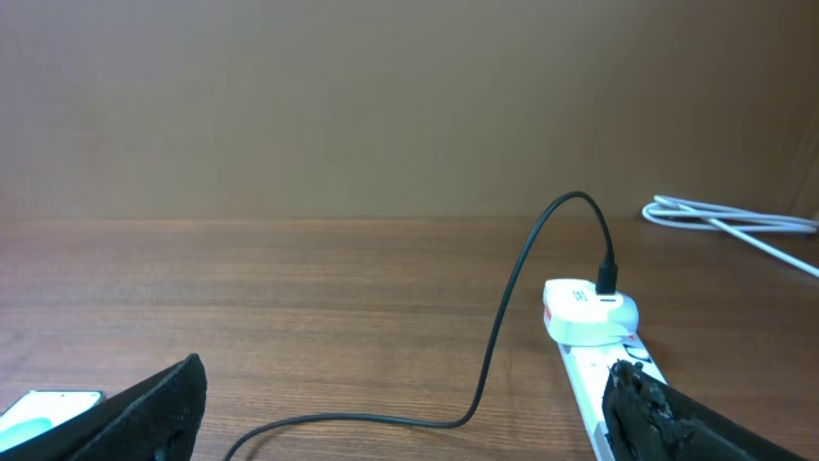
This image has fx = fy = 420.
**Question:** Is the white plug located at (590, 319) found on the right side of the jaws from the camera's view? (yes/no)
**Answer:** yes

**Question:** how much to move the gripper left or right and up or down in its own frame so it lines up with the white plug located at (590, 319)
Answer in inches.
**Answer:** It's 5.6 inches right and 4.9 inches down in the gripper's frame.

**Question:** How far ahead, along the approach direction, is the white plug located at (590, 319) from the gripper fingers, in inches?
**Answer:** About 7.5 inches, forward only.

